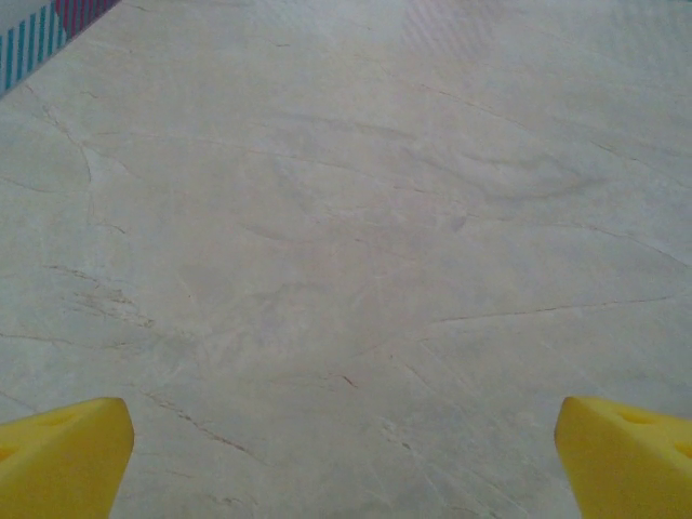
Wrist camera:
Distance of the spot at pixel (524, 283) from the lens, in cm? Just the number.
17.2
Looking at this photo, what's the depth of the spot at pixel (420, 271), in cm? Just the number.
17.4
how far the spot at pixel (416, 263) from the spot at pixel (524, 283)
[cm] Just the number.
4.4
